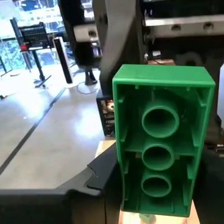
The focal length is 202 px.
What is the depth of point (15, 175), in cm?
194.5
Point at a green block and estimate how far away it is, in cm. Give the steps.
Position in the image: (162, 130)
Endpoints: (115, 139), (203, 142)
Size in pixels = √((203 − 115)² + (142 − 139)²) = 88 px
Real size ≈ 3.1 cm
Distance from the camera = focal length × real size ÷ size in pixels = 202 × 3.1 ÷ 88 = 7.1 cm
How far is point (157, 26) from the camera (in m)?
0.136
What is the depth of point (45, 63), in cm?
442.9
